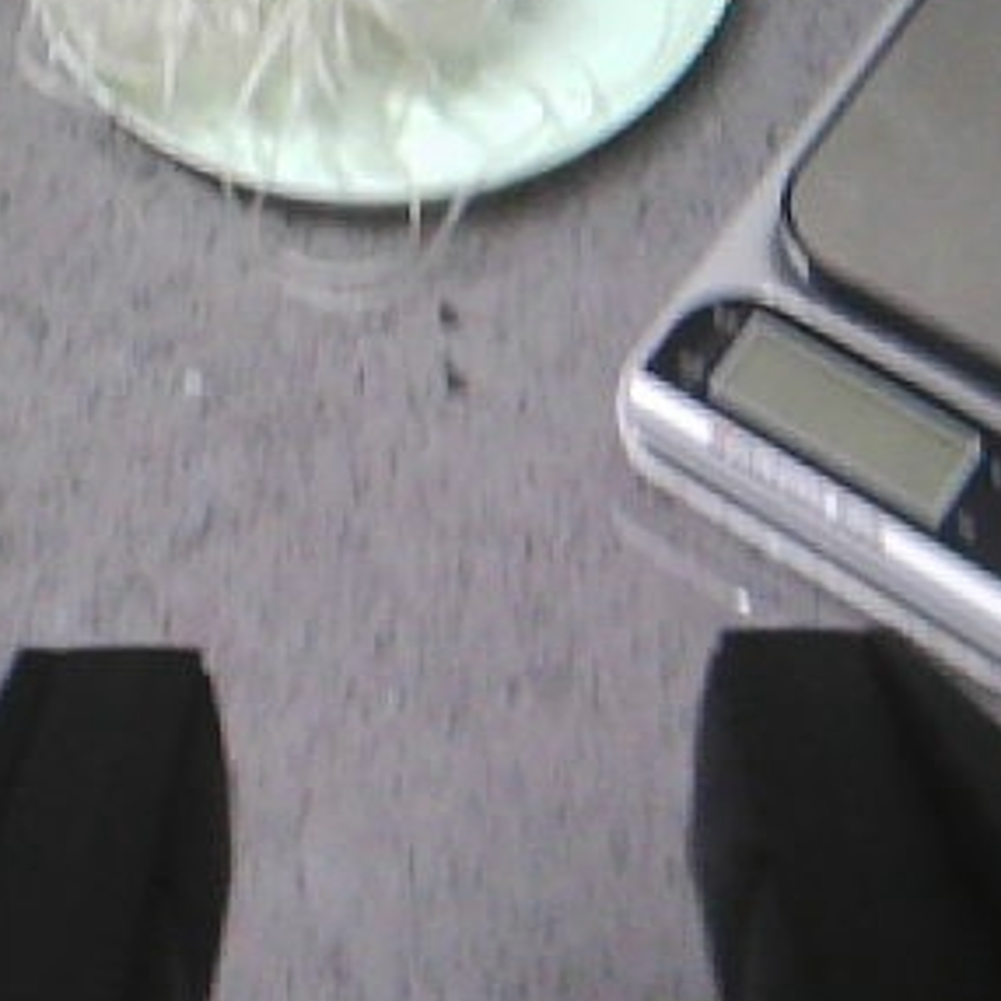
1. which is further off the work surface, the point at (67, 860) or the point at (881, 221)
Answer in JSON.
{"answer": "point at (67, 860)"}
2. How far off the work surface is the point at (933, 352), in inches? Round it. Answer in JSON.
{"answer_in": 1}
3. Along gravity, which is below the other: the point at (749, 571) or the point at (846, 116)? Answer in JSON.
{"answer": "point at (749, 571)"}
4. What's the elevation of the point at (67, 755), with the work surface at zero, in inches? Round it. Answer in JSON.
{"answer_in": 10}
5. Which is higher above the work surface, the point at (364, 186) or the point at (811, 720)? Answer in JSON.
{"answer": "point at (811, 720)"}
